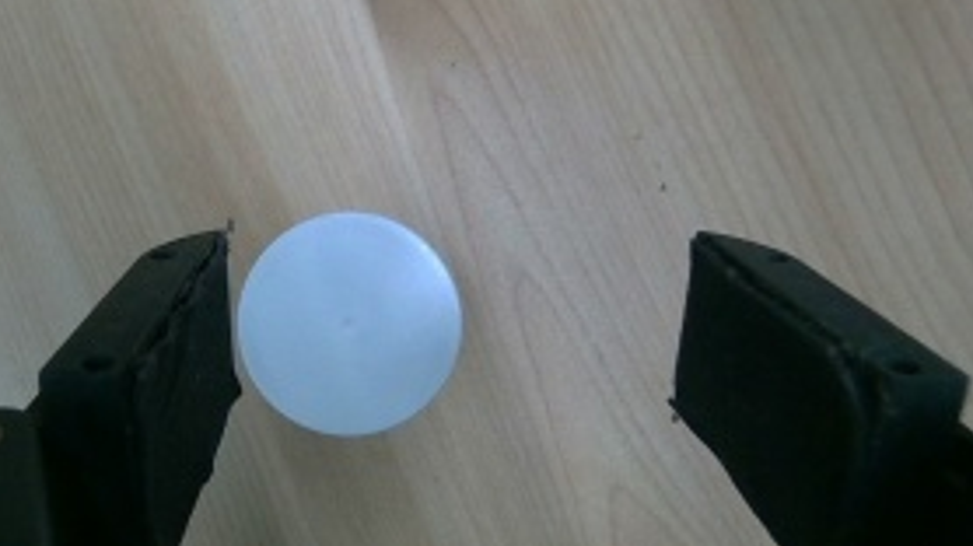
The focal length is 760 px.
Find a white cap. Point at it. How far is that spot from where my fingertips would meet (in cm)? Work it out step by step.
Where the fingertips would meet: at (450, 278), depth ~ 11.2 cm
White cap: at (348, 309), depth ~ 13.5 cm
Forward = object depth - fingertip depth = 13.5 - 11.2 = 2.3 cm
Right of the fingertips ~ -1.6 cm
Down from the fingertips ~ 0.7 cm
Distance = sqrt(forward**2 + right**2 + down**2) = sqrt(2.3**2 + (-1.6)**2 + 0.7**2) = 2.9 cm
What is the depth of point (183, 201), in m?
0.188
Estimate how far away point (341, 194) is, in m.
0.189
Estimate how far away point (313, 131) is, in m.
0.189
